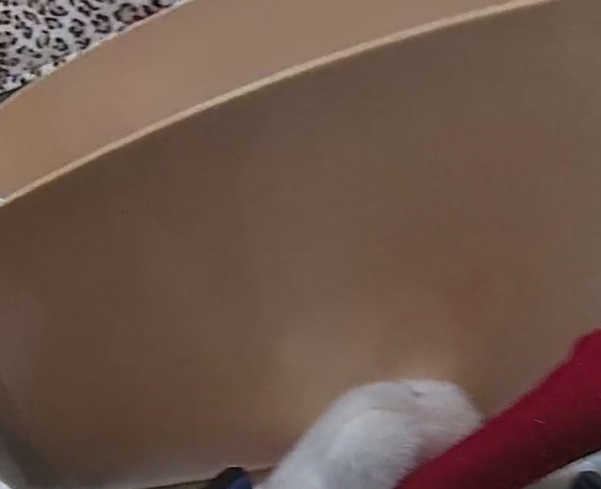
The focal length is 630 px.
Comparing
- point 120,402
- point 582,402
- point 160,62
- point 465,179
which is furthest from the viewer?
point 160,62

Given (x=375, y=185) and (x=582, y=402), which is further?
(x=375, y=185)

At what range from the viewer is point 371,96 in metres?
0.10

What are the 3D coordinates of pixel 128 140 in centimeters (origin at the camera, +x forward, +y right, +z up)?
(11.1, -3.2, 1.9)

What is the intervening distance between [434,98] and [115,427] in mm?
124

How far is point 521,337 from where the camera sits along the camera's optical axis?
0.14 metres

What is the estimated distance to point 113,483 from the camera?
19.0 centimetres

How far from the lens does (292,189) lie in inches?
4.60

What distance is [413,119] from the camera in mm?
107

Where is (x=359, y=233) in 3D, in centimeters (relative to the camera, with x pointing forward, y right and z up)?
(12.3, 1.1, 0.2)

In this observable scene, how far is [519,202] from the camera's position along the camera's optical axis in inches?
4.60

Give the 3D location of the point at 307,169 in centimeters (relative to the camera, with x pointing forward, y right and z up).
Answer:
(11.4, 0.1, 1.4)

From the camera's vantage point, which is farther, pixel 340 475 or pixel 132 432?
pixel 132 432

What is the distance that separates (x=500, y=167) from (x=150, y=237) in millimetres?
69

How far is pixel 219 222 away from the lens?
122 mm

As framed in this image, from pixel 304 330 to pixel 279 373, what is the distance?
0.02 m

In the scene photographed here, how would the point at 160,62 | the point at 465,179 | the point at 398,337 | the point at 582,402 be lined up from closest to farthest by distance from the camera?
the point at 582,402 < the point at 465,179 < the point at 398,337 < the point at 160,62

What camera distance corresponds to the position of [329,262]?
127mm

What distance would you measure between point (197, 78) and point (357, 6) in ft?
0.28

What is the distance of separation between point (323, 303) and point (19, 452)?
123 millimetres

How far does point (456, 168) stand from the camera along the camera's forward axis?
0.11 metres

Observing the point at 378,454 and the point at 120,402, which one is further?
the point at 120,402
